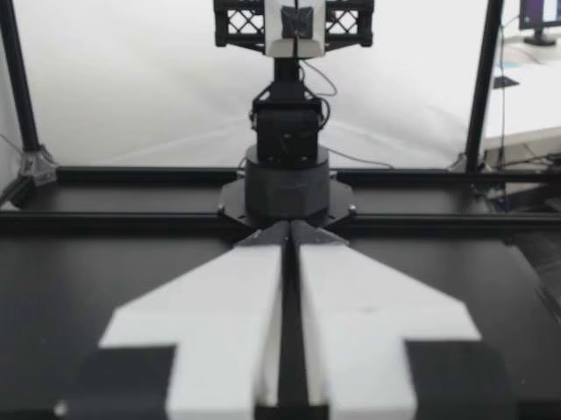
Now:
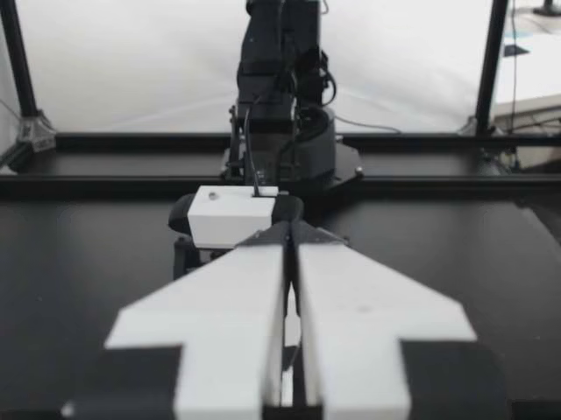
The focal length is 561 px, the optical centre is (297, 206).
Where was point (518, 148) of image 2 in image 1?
[507, 184]
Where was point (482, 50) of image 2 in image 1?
[471, 89]
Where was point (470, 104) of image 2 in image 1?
[460, 141]
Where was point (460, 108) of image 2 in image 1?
[451, 144]
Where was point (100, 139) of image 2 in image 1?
[100, 173]
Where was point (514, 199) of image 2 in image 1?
[502, 237]
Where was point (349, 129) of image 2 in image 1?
[343, 164]
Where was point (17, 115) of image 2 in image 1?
[20, 150]
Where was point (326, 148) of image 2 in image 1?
[320, 187]
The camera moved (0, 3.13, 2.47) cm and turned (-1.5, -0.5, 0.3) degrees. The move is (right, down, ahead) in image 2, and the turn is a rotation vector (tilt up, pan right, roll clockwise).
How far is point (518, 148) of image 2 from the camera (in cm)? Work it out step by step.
Same point in image 1: (507, 184)
Lens distortion: small
With the camera's turn undone = (507, 184) rotated by (1.5, 0.5, -0.3) degrees = (513, 168)
Parallax in y = 168 - 148 = 20 px
Pixels from centre = 168 - 206 = -38 px
Depth = (focal length * move down - pixels from centre * move ahead) / parallax = (561 * 3.13 - (-38) * 2.47) / 20 = (1755.93 - (-93.86)) / 20 = 1849.79 / 20 = 92.5 cm
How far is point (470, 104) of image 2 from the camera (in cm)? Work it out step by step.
Same point in image 1: (460, 141)
Lens distortion: small
With the camera's turn undone = (460, 141) rotated by (1.5, 0.5, -0.3) degrees = (466, 125)
Parallax in y = 125 - 104 = 21 px
Pixels from centre = 125 - 206 = -81 px
Depth = (focal length * move down - pixels from centre * move ahead) / parallax = (561 * 3.13 - (-81) * 2.47) / 21 = (1755.93 - (-200.07)) / 21 = 1956 / 21 = 93.1 cm
